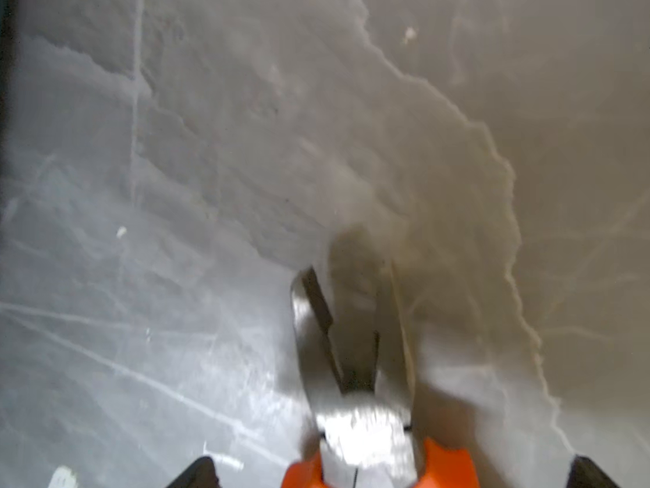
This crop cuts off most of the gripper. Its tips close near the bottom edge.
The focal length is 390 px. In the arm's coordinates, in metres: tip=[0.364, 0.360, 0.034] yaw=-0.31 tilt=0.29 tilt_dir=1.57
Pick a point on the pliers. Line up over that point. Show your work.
Pliers: pixel (362, 403)
Where the gripper would land: (387, 461)
Offset right in the image ≈ -0.007 m
Offset up in the image ≈ 0.015 m
Image right, in the arm's axes = (cos(yaw), sin(yaw)) = (cos(-0.31), sin(-0.31)) = (0.952, -0.305)
Image up, in the arm's axes = (-sin(yaw), cos(yaw)) = (0.305, 0.952)
Move = offset right × image right + offset up × image up = -0.007 × (0.952, -0.305) + 0.015 × (0.305, 0.952) = (-0.002, 0.016) m
Target = tip + move = (0.364, 0.360) + (-0.002, 0.016) = (0.362, 0.376) m
Distance to move = √((-0.002)² + 0.016²) = 0.016 m
Lined up to begin with (within 0.02 m)? 0.016 < 0.02, so yes
